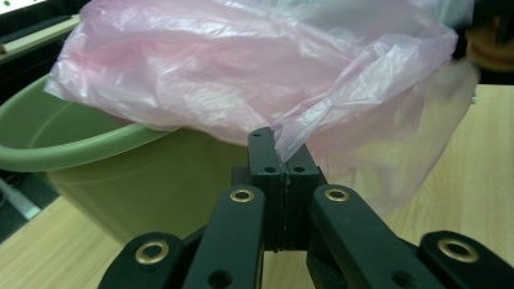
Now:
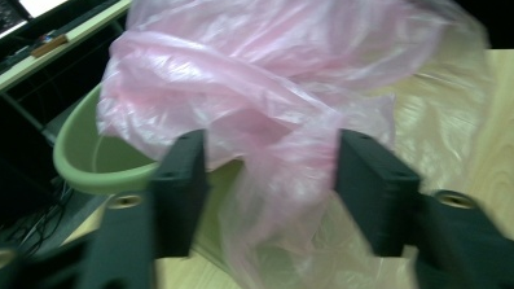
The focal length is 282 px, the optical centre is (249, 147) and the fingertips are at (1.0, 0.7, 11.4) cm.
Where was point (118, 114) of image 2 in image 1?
[78, 77]
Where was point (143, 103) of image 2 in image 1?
[104, 63]
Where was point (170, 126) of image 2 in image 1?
[129, 86]
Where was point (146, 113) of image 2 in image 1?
[107, 74]
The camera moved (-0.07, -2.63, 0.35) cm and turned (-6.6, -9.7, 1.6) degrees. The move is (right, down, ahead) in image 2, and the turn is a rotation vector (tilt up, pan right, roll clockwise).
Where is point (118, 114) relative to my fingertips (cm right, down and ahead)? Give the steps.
In image 1: (78, 77)
Lens distortion: small
Without the rotation = (78, 77) rotated by (6.6, 9.7, -1.6) degrees = (131, 53)
Shift in y = 53 − 114 = -61 px
Pixels from centre = 53 − 147 = -94 px
Depth = (focal length × move down − pixels from centre × move ahead) ÷ shift = (282 × (-2.63) − (-94) × 0.35) ÷ (-61) = (-741.66 − (-32.9)) ÷ (-61) = -708.76 ÷ (-61) = 11.6 cm
Right of the camera = (x − centre x) × depth ÷ focal length = (118 − 249) × 11.6 ÷ 282 = -5.4 cm
Down from the camera = (y − centre y) × depth ÷ focal length = (114 − 147) × 11.6 ÷ 282 = -1.4 cm
Offset = (right, down, depth) − fingertips = (-5.4, -1.4, 11.6) − (1.0, 0.7, 11.4) = (-6.4, -2.1, 0.2) cm
Would closing now pinch that exact spot? no
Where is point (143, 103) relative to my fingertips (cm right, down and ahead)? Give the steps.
In image 1: (104, 63)
Lens distortion: small
Without the rotation = (104, 63) rotated by (6.6, 9.7, -1.6) degrees = (153, 37)
Shift in y = 37 − 103 = -66 px
Pixels from centre = 37 − 147 = -110 px
Depth = (focal length × move down − pixels from centre × move ahead) ÷ shift = (282 × (-2.63) − (-110) × 0.35) ÷ (-66) = (-741.66 − (-38.5)) ÷ (-66) = -703.16 ÷ (-66) = 10.7 cm
Right of the camera = (x − centre x) × depth ÷ focal length = (143 − 249) × 10.7 ÷ 282 = -4.0 cm
Down from the camera = (y − centre y) × depth ÷ focal length = (103 − 147) × 10.7 ÷ 282 = -1.7 cm
Offset = (right, down, depth) − fingertips = (-4.0, -1.7, 10.7) − (1.0, 0.7, 11.4) = (-5.0, -2.4, -0.7) cm
Would closing now pinch that exact spot? no
